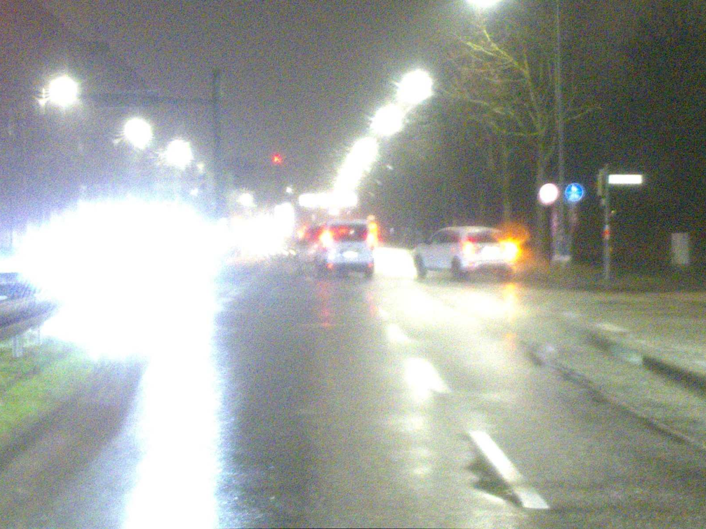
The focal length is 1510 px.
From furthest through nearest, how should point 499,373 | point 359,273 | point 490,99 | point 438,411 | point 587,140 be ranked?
point 490,99, point 587,140, point 359,273, point 499,373, point 438,411

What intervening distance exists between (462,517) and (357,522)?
588 millimetres

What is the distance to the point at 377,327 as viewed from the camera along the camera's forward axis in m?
23.0

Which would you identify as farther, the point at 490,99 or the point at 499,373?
the point at 490,99

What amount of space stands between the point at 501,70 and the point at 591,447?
48192 mm

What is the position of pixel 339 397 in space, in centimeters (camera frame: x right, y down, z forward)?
(-12, 122, 1395)

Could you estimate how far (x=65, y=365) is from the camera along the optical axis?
14.4m

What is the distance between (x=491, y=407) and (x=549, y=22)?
4442cm

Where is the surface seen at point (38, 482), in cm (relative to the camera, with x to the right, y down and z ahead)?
(-194, 133, 928)

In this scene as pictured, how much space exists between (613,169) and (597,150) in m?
0.87

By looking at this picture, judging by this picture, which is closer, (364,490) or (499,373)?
(364,490)

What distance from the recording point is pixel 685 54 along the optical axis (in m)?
74.1

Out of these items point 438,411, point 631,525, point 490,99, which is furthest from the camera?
point 490,99

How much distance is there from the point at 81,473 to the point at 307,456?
1564mm

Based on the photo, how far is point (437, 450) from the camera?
35.5ft

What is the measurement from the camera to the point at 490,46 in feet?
190

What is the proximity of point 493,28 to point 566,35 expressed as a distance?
1256 cm

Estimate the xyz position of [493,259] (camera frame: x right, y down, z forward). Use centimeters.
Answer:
(412, -14, 4439)

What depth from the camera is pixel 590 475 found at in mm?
9818

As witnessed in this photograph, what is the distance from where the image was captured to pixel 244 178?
149ft

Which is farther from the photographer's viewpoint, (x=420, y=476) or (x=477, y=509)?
(x=420, y=476)

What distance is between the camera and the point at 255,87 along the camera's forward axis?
42.0 metres

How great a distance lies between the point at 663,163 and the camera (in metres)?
45.9
